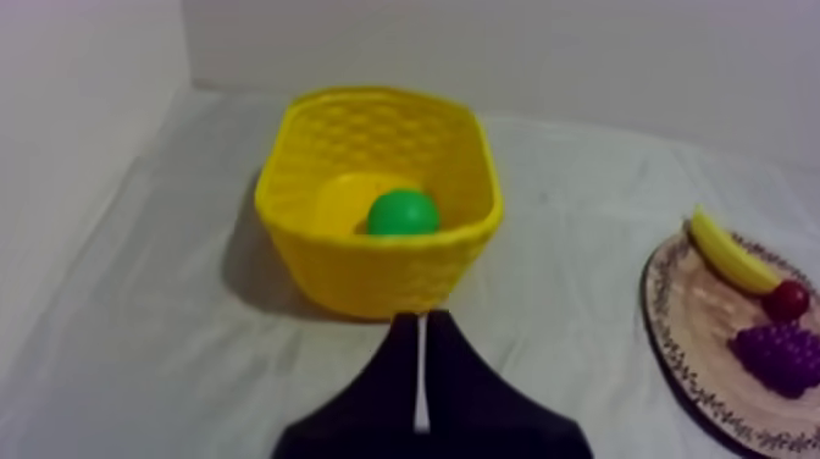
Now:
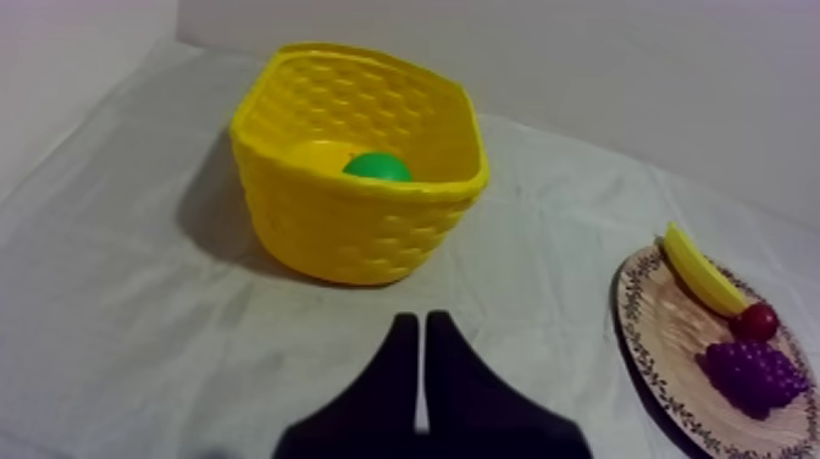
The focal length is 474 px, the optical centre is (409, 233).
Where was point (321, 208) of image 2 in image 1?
[349, 264]
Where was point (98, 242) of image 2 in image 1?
[153, 310]
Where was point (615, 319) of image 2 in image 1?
[645, 316]
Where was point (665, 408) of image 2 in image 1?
[696, 401]
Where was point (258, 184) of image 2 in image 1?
[289, 249]
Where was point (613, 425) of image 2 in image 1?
[644, 423]
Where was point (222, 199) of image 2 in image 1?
[261, 251]
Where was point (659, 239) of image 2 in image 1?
[687, 223]
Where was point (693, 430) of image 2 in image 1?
[724, 419]
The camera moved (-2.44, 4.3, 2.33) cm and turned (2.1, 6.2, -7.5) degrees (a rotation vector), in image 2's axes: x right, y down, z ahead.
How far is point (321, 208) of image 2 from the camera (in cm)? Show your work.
Match in image 1: (349, 264)
Lens distortion: small
Corrected for the turn = (349, 264) rotated by (-2.1, -6.2, 7.5) degrees = (291, 271)
Parallax in y = 271 - 208 = 63 px
Pixels from centre = 271 - 233 = 38 px
Depth = (focal length × move down - pixels from centre × move ahead) / parallax = (474 × 4.3 - 38 × 2.33) / 63 = (2038.2 - 88.54) / 63 = 1949.66 / 63 = 30.9 cm
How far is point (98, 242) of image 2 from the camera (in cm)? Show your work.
Match in image 1: (153, 310)
Lens distortion: too large to triangulate
Estimated depth ≈ 32.9 cm
